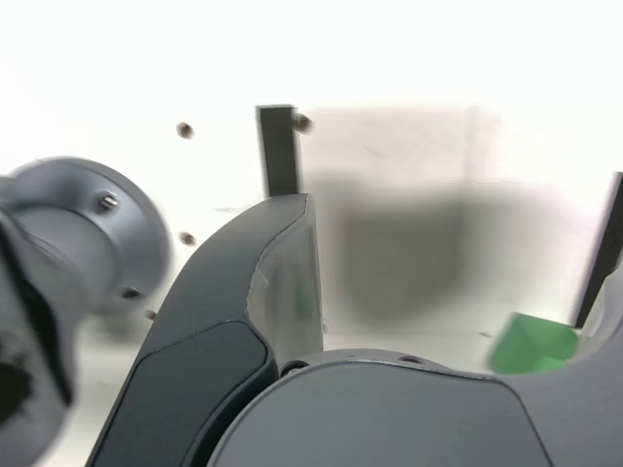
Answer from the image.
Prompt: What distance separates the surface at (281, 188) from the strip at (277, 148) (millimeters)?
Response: 23 mm

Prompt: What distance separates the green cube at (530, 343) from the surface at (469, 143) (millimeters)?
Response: 123 mm

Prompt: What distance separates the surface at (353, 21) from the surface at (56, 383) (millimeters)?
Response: 217 mm

